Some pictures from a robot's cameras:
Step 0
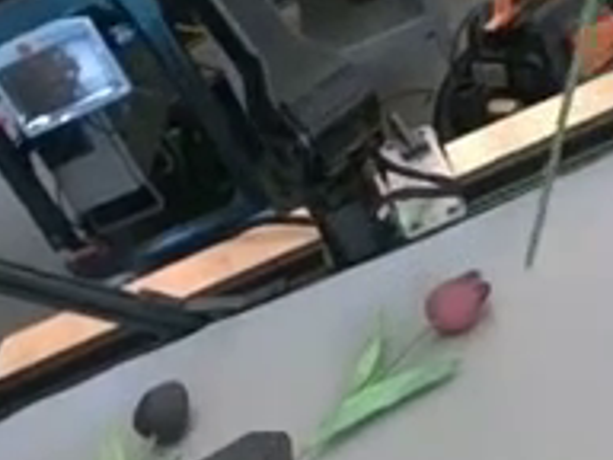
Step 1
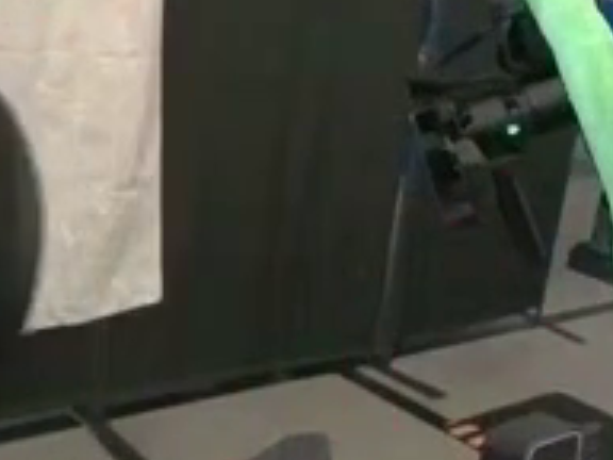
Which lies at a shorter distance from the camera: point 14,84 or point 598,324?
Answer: point 14,84
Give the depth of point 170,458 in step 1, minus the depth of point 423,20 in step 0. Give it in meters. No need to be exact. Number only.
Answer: -0.6
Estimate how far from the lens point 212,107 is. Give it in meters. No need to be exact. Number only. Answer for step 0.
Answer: 2.8
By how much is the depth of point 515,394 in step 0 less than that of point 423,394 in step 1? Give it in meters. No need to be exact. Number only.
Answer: 2.1
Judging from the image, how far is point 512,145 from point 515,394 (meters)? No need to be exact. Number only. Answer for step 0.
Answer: 0.3
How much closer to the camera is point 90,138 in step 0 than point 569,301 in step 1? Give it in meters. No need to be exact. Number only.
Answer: 0.6
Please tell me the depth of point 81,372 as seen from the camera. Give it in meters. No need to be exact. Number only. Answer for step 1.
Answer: 2.4
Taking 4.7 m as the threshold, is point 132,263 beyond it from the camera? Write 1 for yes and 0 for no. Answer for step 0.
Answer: 0
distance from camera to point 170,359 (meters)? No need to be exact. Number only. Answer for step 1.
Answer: 2.5
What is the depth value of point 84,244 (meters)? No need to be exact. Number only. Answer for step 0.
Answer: 3.1
